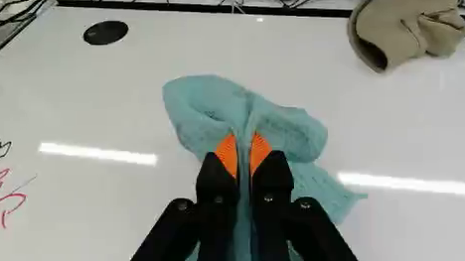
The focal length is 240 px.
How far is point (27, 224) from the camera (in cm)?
26.2
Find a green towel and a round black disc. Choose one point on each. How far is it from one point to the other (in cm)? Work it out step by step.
Green towel: pixel (207, 105), depth ≈ 19.5 cm
Round black disc: pixel (103, 33), depth ≈ 50.1 cm
Offset in the image plane ≈ 30.4 cm
Depth offset = 50.1 − 19.5 = 30.6 cm
Total distance = √(offset in the image plane² + depth offset²) = √(30.4² + 30.6²) = 43.1 cm
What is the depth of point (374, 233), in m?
0.256
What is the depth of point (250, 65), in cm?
43.4
